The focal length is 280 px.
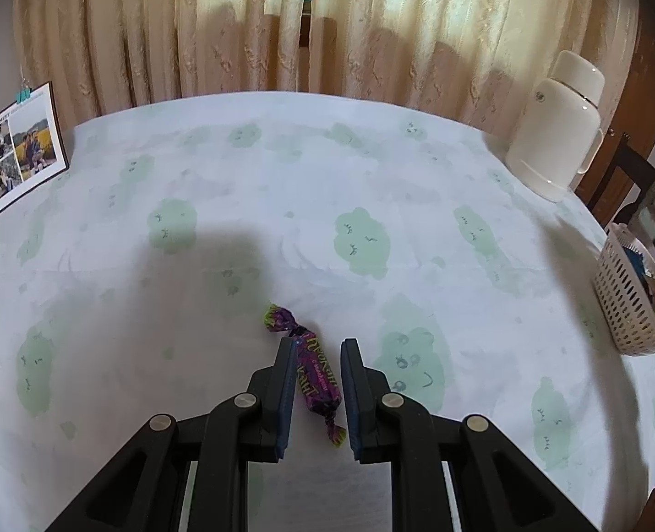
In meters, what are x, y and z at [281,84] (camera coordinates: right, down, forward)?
(-0.125, -0.510, 0.665)

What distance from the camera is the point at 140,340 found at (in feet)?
0.454

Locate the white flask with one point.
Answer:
(555, 133)

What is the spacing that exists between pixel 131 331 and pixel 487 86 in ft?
3.374

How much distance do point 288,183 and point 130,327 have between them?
18.0cm

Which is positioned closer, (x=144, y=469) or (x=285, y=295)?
(x=144, y=469)

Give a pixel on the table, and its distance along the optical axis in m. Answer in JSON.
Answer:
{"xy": [275, 184], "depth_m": 0.246}

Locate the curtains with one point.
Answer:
[230, 33]

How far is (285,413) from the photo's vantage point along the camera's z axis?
7.6cm

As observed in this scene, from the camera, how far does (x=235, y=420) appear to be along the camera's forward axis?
2.65 inches

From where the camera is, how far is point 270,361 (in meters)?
0.145

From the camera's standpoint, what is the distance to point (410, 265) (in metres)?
0.204

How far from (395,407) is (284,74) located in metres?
0.814

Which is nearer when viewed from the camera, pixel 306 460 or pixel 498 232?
pixel 306 460

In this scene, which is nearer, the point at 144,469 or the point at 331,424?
the point at 144,469

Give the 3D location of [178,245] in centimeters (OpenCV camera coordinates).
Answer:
(-11.1, -1.6, 18.9)

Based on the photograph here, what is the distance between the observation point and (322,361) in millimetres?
137

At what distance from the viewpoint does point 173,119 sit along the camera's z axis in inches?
12.24

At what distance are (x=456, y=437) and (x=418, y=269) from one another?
14.8cm

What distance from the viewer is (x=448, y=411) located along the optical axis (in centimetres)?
13.6
